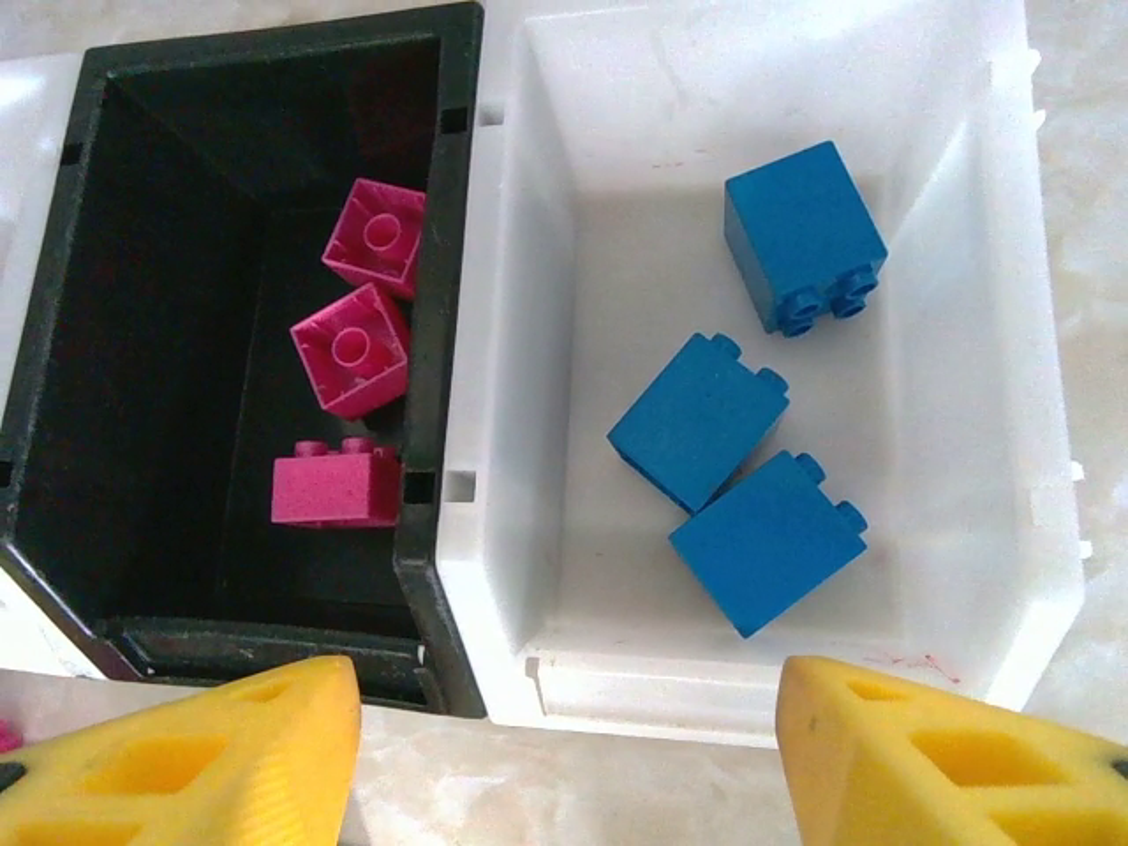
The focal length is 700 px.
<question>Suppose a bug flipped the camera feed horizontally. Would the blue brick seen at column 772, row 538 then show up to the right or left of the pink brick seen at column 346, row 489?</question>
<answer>left</answer>
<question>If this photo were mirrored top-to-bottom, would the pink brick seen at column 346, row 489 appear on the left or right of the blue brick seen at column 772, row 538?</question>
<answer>left</answer>
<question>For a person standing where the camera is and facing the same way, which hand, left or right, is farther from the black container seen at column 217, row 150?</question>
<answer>right</answer>
